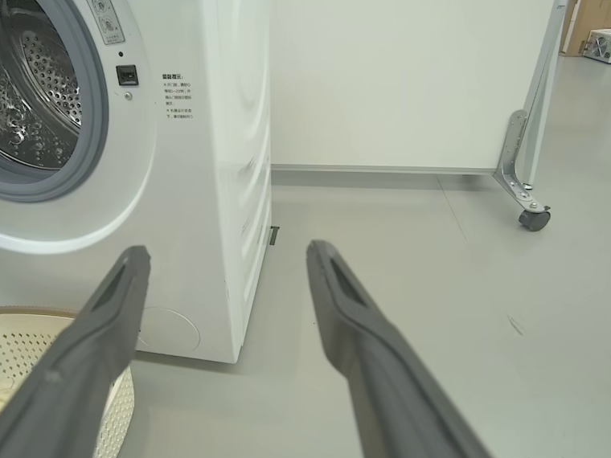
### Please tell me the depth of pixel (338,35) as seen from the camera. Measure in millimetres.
approximately 950 mm

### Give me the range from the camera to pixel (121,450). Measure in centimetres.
approximately 53.2 cm

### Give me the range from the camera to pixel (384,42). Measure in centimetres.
approximately 96.4 cm

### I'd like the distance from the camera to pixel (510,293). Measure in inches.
approximately 33.5 in

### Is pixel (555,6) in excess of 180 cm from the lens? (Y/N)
N

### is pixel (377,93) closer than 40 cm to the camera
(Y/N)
N

